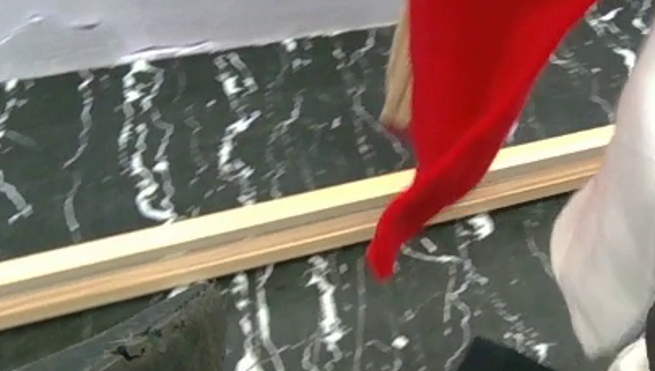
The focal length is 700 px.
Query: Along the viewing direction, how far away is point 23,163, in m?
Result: About 0.477 meters from the camera.
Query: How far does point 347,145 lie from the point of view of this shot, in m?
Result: About 0.467 meters.
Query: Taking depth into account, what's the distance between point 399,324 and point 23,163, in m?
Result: That's roughly 0.262 meters.
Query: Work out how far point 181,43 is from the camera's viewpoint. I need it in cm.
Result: Point 181,43 sits about 53.2 centimeters away.
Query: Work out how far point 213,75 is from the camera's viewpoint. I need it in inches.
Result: Maybe 20.4 inches.
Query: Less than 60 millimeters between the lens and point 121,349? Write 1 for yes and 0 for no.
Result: 0
